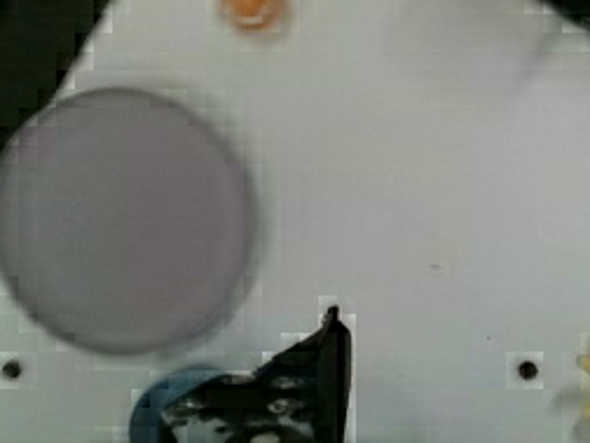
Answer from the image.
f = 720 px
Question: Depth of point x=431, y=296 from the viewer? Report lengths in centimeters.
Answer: Along the camera's viewing axis, point x=431, y=296 is 52.5 cm out.

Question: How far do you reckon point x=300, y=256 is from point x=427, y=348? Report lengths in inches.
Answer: The distance of point x=300, y=256 from point x=427, y=348 is about 4.5 in.

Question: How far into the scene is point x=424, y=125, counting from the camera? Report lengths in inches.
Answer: In camera coordinates, point x=424, y=125 has a depth of 21.0 in.

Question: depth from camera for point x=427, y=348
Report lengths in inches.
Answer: The distance from the camera to point x=427, y=348 is 20.6 in.

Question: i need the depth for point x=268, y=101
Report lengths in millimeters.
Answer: Point x=268, y=101 appears at a camera distance of 538 mm.

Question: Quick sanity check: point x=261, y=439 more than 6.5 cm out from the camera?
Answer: Yes.

